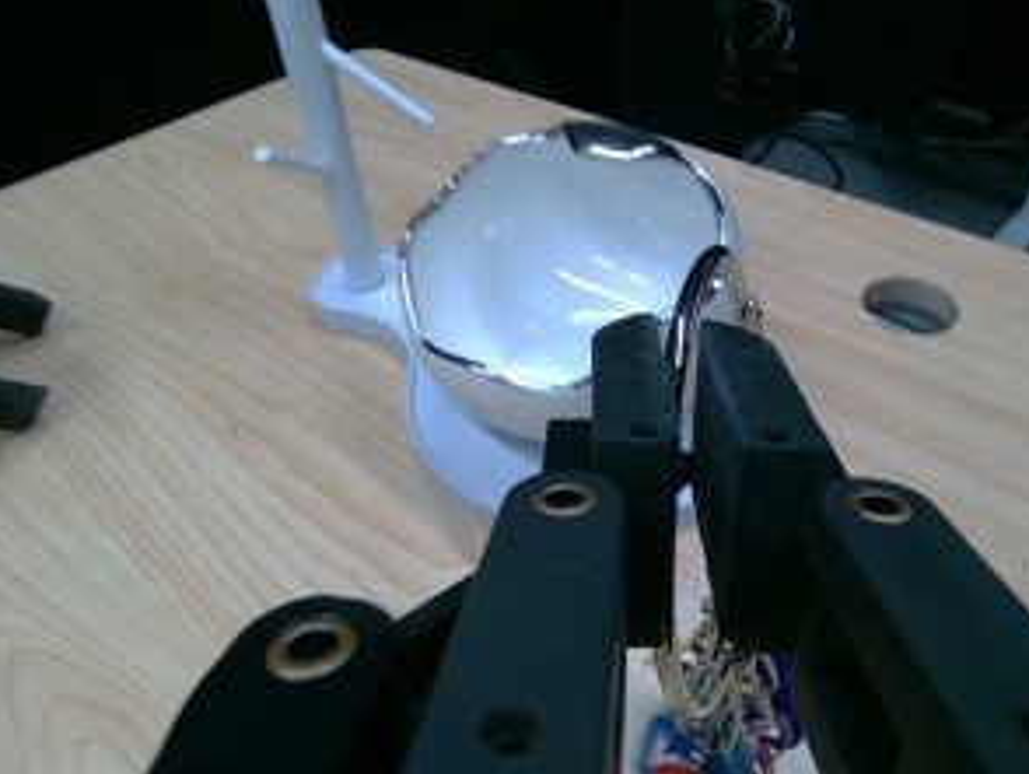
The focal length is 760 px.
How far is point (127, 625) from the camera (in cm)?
27.6
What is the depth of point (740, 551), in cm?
7.8
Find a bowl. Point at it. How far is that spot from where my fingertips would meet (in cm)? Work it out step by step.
Where the fingertips would meet: pixel (674, 401), depth ≈ 11.2 cm
Bowl: pixel (551, 246), depth ≈ 32.7 cm
Ahead = object depth − fingertip depth = 32.7 − 11.2 = 21.5 cm
Right of the fingertips ≈ -3.6 cm
Down from the fingertips ≈ -5.4 cm
Total distance = √(ahead² + right² + down²) = √(21.5² + (-3.6)² + (-5.4)²) = 22.5 cm
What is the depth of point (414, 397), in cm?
33.9
